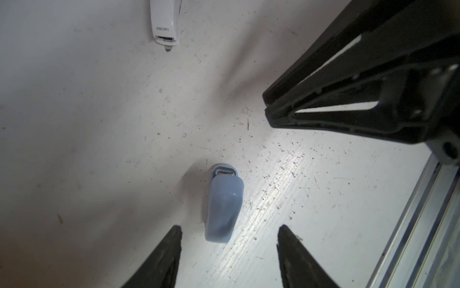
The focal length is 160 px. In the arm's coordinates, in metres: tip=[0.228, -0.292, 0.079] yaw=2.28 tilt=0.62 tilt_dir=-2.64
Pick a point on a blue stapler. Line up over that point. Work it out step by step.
Blue stapler: at (224, 204)
Spot straight below the gripper: (222, 218)
Error right in the image ≈ 0.001 m
Error up in the image ≈ 0.010 m
Image right, in the arm's axes = (cos(yaw), sin(yaw)) = (cos(2.28), sin(2.28)) = (-0.651, 0.759)
Image up, in the arm's axes = (-sin(yaw), cos(yaw)) = (-0.759, -0.651)
Move = error right × image right + error up × image up = 0.001 × (-0.651, 0.759) + 0.010 × (-0.759, -0.651) = (-0.008, -0.006) m
Goal = tip + move = (0.228, -0.292) + (-0.008, -0.006) = (0.220, -0.298) m
Distance to move = √((-0.008)² + (-0.006)²) = 0.010 m
Lined up already (within 0.02 m)? 0.010 < 0.02, so yes
